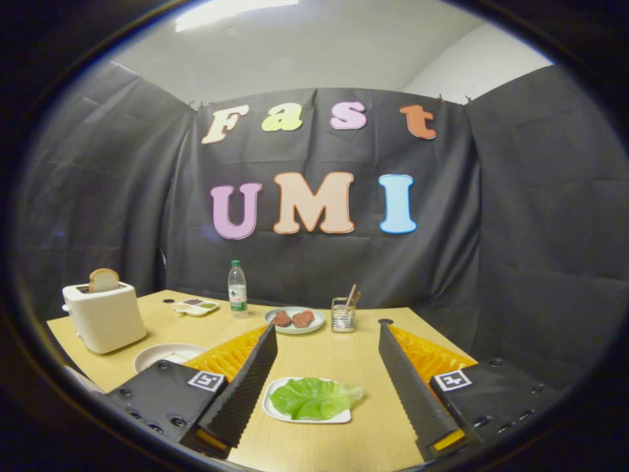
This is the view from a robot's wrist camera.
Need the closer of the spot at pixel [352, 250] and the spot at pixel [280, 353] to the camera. the spot at pixel [280, 353]
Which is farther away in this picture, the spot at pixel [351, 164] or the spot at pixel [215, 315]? the spot at pixel [351, 164]
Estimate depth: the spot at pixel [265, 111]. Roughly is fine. 1.12 meters
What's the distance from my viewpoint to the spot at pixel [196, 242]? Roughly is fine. 1.10 meters
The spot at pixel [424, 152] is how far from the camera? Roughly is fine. 0.97 meters
